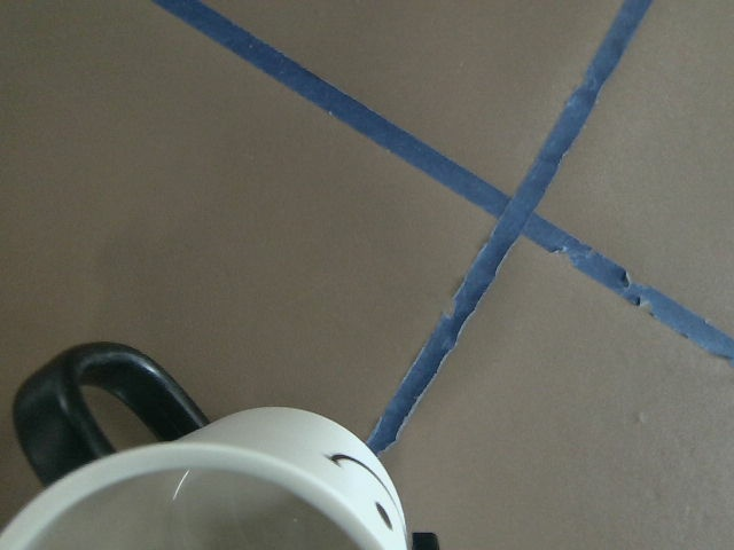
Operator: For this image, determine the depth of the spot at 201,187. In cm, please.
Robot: Estimated at 20.5 cm.
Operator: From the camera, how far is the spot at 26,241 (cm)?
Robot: Close to 20.0 cm.
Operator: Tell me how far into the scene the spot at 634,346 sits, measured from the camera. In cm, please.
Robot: 21.1 cm from the camera.
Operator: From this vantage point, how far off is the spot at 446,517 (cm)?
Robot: Its depth is about 20.4 cm.
